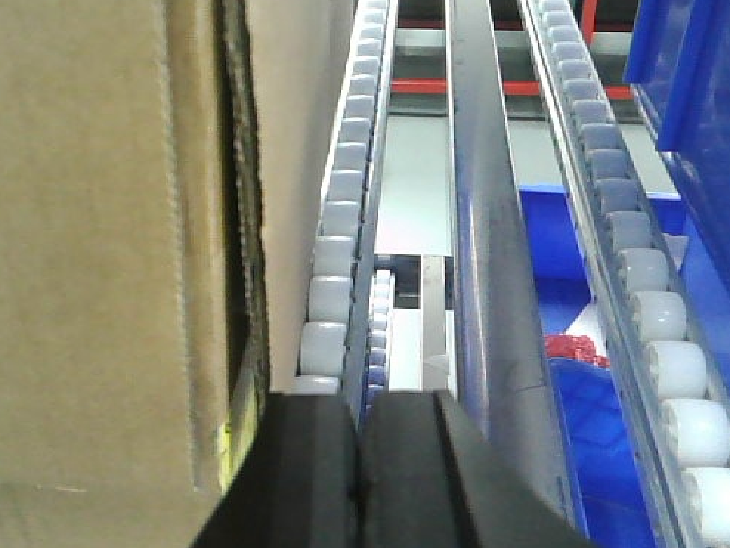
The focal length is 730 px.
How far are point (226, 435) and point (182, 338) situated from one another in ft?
0.127

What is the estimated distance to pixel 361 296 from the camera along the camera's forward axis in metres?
0.423

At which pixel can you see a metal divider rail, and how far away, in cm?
(483, 238), 38.9 cm

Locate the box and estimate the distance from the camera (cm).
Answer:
(40, 209), 12.5 cm

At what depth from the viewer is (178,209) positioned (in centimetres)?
12.1

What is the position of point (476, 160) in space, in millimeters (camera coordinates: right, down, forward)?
(68, -70, 445)

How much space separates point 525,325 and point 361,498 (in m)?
0.264

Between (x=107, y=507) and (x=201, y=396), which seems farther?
(x=107, y=507)

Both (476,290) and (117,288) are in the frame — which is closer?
(117,288)

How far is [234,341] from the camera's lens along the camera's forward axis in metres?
0.149

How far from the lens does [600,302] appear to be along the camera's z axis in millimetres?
427

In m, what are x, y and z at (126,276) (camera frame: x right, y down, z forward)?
(-0.042, 0.001, 0.129)

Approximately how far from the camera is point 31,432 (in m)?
0.166

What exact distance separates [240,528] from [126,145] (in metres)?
0.064

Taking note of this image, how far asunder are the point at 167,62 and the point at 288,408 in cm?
5.4

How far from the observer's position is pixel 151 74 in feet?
0.355

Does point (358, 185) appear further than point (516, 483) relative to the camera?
Yes

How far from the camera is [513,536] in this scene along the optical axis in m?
0.074

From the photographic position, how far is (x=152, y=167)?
0.116 m
